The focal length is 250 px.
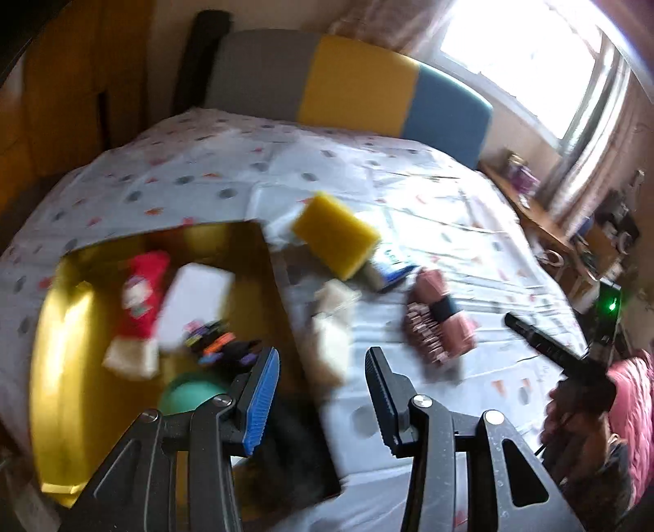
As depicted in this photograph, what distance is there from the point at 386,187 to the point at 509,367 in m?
0.447

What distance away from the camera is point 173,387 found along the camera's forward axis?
6.99 inches

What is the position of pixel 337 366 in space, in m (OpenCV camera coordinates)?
(0.013, 0.068, 0.206)

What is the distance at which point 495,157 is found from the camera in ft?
3.396

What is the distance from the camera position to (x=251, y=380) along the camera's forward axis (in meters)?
0.087

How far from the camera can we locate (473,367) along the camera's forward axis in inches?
11.29

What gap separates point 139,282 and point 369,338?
252mm

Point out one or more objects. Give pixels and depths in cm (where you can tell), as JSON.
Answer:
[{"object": "gold tray", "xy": [57, 348]}, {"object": "white block", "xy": [192, 299], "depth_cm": 22.4}, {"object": "green ball", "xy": [188, 395], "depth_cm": 16.5}, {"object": "pink sleeve", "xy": [630, 393]}, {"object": "red sock", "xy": [141, 291], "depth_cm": 19.8}]

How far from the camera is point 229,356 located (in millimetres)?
184

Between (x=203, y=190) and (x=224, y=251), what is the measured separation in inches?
6.49

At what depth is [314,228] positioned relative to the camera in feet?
1.002

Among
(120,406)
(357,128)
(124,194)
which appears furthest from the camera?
(357,128)

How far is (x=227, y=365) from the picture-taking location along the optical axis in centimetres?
18.4

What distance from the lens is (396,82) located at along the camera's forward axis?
2.129ft

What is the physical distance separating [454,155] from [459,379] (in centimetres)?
91.6

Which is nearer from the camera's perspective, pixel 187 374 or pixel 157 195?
pixel 187 374

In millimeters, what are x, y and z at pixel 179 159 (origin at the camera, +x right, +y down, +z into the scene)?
(-290, -257, 406)

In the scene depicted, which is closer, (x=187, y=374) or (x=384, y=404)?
(x=384, y=404)
